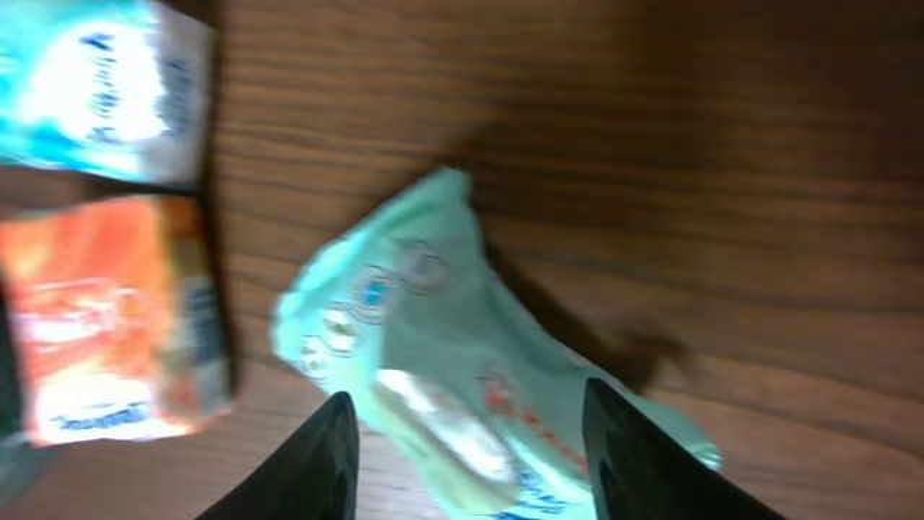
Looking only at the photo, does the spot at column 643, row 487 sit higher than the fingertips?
no
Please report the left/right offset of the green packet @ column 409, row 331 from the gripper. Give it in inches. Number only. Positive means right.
-0.5
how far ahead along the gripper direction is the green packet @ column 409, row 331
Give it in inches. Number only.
0.9
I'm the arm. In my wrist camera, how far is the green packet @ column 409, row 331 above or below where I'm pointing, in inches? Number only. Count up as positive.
0.3
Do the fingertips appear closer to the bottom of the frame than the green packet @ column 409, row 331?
yes
